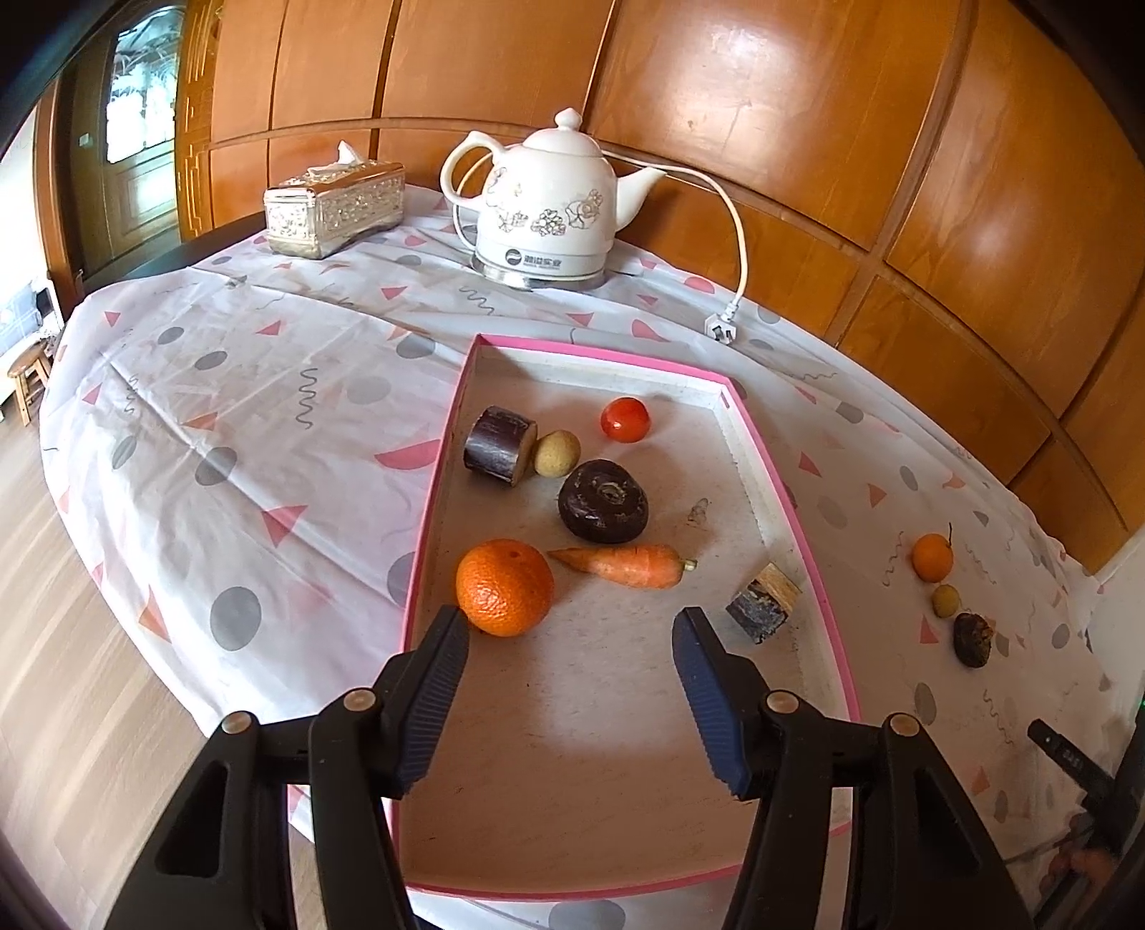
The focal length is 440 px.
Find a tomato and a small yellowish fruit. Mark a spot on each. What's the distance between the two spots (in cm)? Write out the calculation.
Tomato: at (625, 419), depth: about 25.3 cm
Small yellowish fruit: at (556, 453), depth: about 21.9 cm
Gap in the image plane: about 4.6 cm
Depth gap = 25.3 - 21.9 = 3.4 cm
Straight-line distance = sqrt(gap in the image plane^2 + depth gap^2) = sqrt(4.6^2 + 3.4^2) = 5.7 cm
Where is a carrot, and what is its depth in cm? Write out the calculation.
Pixel: (620, 566)
Edges: (567, 567), (695, 567)
Span in the image = 695 - 567 = 128 px
Real span: about 6.0 cm
Distance = focal length * real span / span in the image = 440 * 6.0 / 128 = 20.6 cm
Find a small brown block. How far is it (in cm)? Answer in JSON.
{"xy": [761, 600], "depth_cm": 17.7}
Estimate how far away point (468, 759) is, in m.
0.138
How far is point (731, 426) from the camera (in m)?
0.288
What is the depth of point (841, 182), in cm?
31.7
